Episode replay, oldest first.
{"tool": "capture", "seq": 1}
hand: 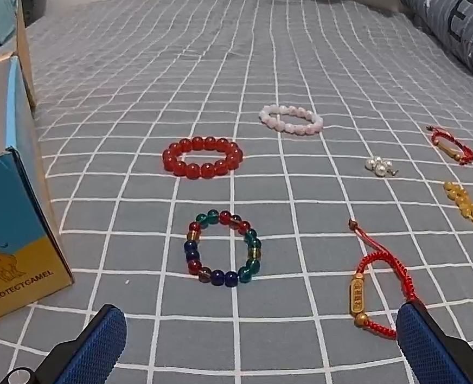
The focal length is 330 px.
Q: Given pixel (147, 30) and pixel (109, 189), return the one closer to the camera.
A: Looking at pixel (147, 30) and pixel (109, 189), the camera sits closer to pixel (109, 189).
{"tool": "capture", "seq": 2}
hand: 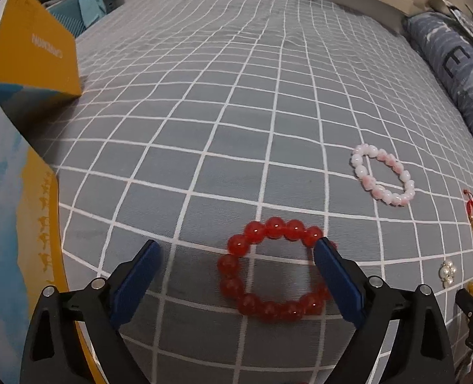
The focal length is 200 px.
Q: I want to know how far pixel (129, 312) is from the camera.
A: The range from the camera to pixel (129, 312) is 6.4 centimetres.
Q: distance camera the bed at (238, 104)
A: The distance between the lens and the bed at (238, 104) is 19.5 centimetres.
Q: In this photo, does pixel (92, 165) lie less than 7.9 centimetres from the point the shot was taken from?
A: No
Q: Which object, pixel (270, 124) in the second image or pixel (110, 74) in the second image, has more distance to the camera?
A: Between pixel (270, 124) in the second image and pixel (110, 74) in the second image, the greater distance from the camera belongs to pixel (110, 74) in the second image.
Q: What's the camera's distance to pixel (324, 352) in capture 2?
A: The distance from the camera to pixel (324, 352) in capture 2 comes out to 8.7 centimetres.
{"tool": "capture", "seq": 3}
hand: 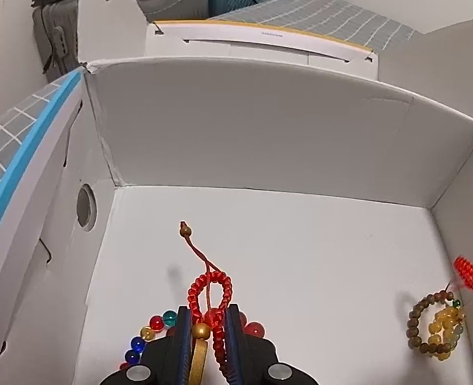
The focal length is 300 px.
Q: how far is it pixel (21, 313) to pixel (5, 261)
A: The segment joining pixel (21, 313) and pixel (5, 261) has a length of 2.9 centimetres.
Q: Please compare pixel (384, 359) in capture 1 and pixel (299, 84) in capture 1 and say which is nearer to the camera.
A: Between pixel (384, 359) in capture 1 and pixel (299, 84) in capture 1, the lens is nearest to pixel (384, 359) in capture 1.
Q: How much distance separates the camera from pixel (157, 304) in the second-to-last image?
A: Measured from the camera, pixel (157, 304) in the second-to-last image is 10.2 centimetres away.
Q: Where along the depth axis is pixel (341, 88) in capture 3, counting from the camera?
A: From where the picture was taken, pixel (341, 88) in capture 3 is about 19.4 centimetres away.
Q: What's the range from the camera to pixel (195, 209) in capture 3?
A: The camera depth at pixel (195, 209) in capture 3 is 24.5 centimetres.
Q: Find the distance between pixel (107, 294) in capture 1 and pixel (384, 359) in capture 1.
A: Between pixel (107, 294) in capture 1 and pixel (384, 359) in capture 1, the distance is 18.4 centimetres.
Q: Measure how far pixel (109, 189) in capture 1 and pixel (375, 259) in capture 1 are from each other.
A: Measured point to point, pixel (109, 189) in capture 1 and pixel (375, 259) in capture 1 are 23.6 centimetres apart.
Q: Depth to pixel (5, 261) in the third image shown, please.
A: The distance from the camera to pixel (5, 261) in the third image shown comes out to 9.4 centimetres.
